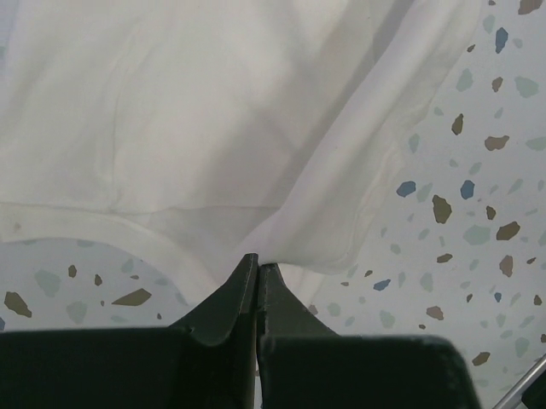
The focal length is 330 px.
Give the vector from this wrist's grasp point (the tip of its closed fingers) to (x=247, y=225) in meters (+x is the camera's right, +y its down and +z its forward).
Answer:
(-0.016, -0.010, 0.112)

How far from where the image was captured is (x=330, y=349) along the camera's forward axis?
0.033m

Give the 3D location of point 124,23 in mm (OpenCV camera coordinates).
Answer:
(-98, -117, 210)

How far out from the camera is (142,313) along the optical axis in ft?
0.913

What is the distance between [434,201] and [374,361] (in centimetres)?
26.3

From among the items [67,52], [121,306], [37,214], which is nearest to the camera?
[67,52]

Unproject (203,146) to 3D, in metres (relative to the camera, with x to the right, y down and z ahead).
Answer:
(-0.054, -0.044, 0.238)

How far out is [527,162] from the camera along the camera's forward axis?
26.2 cm

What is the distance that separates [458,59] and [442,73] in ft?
0.049

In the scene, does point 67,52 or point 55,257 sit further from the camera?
point 55,257

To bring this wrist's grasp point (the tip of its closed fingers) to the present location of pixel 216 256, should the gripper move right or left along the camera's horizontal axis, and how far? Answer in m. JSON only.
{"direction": "left", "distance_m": 0.042}

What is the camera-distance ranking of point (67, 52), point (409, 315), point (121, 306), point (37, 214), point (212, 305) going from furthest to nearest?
point (409, 315), point (121, 306), point (37, 214), point (67, 52), point (212, 305)

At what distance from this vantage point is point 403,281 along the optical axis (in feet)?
0.948

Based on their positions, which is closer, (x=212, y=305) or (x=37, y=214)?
(x=212, y=305)

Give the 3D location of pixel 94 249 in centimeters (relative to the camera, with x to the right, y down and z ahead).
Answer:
(-14.4, 3.3, 25.7)

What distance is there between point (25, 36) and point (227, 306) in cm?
23.2

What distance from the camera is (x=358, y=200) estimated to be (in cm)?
25.2

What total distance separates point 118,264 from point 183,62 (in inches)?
6.36

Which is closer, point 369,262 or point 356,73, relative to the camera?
point 356,73

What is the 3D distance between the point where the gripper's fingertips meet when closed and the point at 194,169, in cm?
12.1

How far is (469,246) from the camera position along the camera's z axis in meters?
0.283

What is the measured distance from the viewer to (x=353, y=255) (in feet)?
0.891

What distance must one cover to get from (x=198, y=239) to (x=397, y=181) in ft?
0.531

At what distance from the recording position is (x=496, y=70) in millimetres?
238

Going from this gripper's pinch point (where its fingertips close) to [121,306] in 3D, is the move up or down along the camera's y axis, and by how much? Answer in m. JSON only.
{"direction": "down", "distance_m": 0.058}

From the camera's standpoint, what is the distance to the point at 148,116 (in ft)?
0.752

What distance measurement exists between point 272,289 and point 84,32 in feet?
0.698
